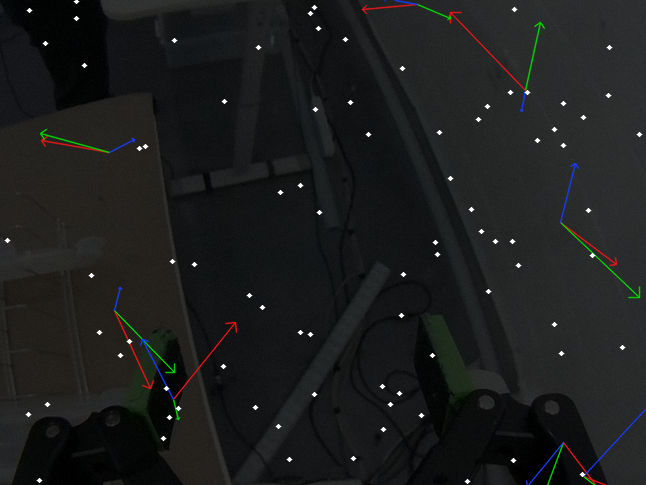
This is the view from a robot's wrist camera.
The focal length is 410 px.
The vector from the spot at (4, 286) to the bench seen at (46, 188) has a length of 0.4 ft.
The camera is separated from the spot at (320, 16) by 5.8 ft.
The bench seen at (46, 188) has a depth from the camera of 1.4 ft.
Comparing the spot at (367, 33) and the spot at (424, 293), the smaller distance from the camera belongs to the spot at (424, 293).
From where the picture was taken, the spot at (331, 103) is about 5.3 ft away.
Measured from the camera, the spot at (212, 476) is 1.2 ft away.
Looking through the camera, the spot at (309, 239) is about 4.6 ft away.
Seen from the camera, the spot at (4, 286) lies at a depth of 1.2 ft.
